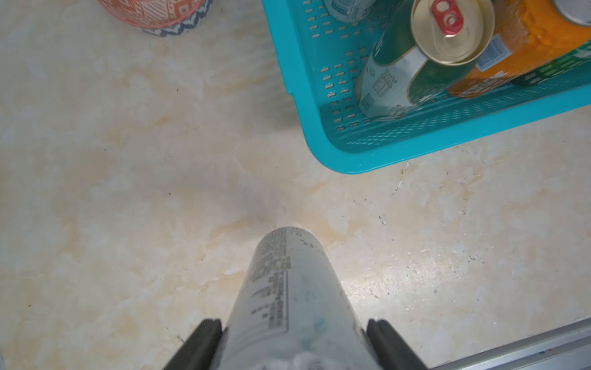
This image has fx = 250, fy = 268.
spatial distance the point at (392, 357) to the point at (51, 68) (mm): 382
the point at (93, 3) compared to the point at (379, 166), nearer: point at (379, 166)
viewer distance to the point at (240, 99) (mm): 268
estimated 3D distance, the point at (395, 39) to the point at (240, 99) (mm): 160
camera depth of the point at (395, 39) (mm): 175
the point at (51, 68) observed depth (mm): 258
